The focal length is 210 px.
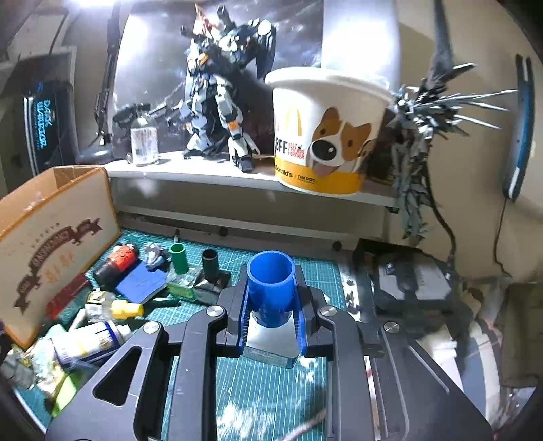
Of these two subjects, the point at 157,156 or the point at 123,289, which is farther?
the point at 157,156

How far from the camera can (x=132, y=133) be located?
28.2 centimetres

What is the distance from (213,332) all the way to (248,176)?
0.808ft

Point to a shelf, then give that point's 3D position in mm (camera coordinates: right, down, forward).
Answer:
[238, 176], at (-45, -59, 291)

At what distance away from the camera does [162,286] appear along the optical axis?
0.258 m

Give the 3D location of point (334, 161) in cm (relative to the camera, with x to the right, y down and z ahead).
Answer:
(7.3, -6.5, 22.4)

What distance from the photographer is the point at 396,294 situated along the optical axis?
216mm

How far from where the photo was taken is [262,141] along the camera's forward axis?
325 millimetres

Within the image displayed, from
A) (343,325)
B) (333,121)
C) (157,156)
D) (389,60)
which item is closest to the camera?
(343,325)

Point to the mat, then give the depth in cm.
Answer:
(272, 383), 17.5 cm

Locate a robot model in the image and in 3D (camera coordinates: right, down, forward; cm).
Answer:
(221, 102), at (-6.4, -15.3, 24.0)

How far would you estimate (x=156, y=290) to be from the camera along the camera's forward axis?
0.249m

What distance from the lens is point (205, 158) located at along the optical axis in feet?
1.202

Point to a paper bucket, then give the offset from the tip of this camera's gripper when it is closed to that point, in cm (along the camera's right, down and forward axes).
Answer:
(326, 136), offset (6.0, -12.6, 8.0)

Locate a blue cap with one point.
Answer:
(270, 288)

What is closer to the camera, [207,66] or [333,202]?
[207,66]

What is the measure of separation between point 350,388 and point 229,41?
360mm

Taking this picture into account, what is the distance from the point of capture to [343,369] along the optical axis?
46 millimetres

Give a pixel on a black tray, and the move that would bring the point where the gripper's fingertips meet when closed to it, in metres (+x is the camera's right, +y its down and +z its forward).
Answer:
(414,282), offset (0.193, 0.049, 0.095)

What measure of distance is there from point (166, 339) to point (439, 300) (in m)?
0.285

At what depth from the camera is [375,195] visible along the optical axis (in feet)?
0.912

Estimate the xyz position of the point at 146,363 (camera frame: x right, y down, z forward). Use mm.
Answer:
(-39, 45, 45)

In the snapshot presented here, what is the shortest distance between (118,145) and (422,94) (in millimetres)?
519
